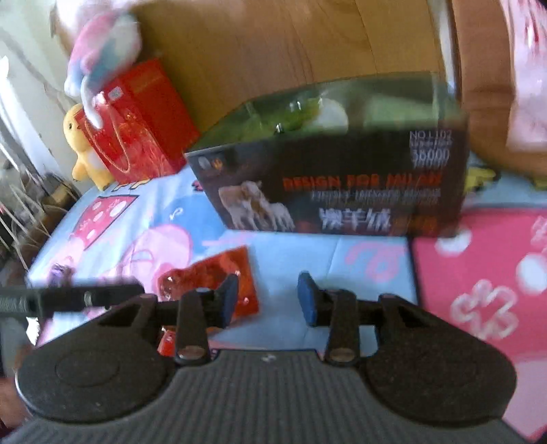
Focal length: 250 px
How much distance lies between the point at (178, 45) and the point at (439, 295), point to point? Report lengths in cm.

about 47.3cm

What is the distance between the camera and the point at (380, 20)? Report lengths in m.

about 0.213m

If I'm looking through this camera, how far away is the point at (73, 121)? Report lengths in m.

about 0.419m

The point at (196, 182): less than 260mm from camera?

no

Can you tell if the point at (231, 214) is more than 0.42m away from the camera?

no

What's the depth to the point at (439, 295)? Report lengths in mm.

about 119mm

